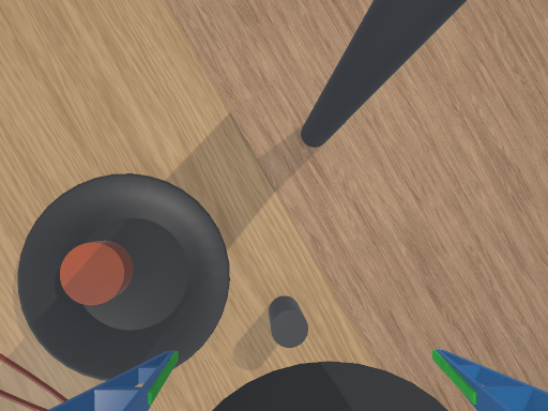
Estimate depth: the cap seen at column 95, row 272.
1. 7.3 cm
2. 28.8 cm
3. 14.5 cm
-> 2
Give the depth of the cylinder seen at column 287, row 322 relative to the camera.
1. 106.7 cm
2. 67.8 cm
3. 27.4 cm
4. 43.1 cm
-> 3
How far into the scene is the plate seen at column 157, row 289, counting from the camera?
1. 31.2 cm
2. 59.0 cm
-> 1
Tell me if the surface at column 243, row 156 is nearer to the camera than 18 cm.
1. Yes
2. No
-> 2
Find the distance between the surface at column 34, row 373 and the camera.
1. 17.9 cm
2. 10.4 cm
3. 30.8 cm
-> 3
What's the as-the-crow-flies distance from the cylinder seen at column 287, row 322 to the cap seen at column 95, row 272?
1. 3.4 cm
2. 16.2 cm
3. 7.4 cm
-> 2
Is the surface at column 452, row 292 farther from the camera than the surface at column 92, row 9?
1. Yes
2. No
-> 1
